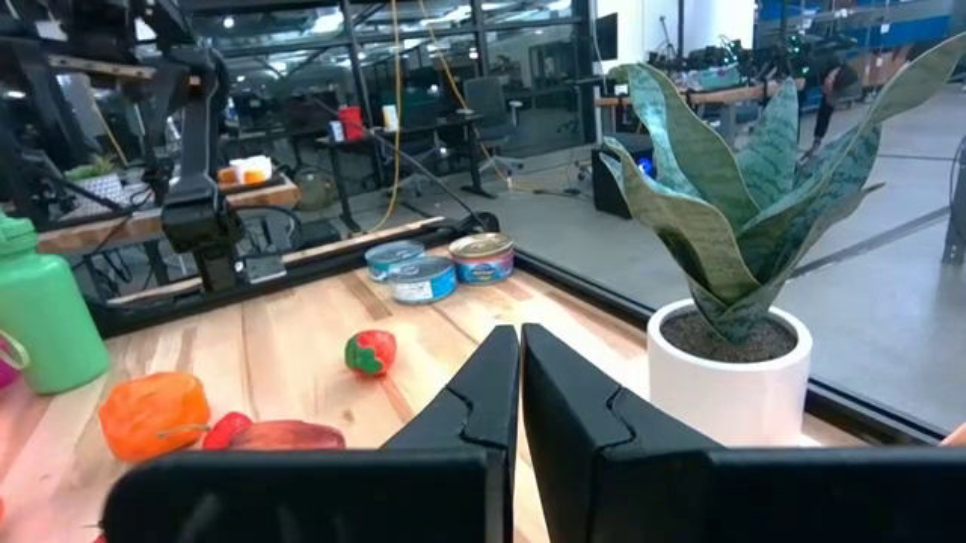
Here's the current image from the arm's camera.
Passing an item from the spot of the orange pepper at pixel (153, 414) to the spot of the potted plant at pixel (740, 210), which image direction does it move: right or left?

Right.

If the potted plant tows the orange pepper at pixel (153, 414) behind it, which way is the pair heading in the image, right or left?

Right.

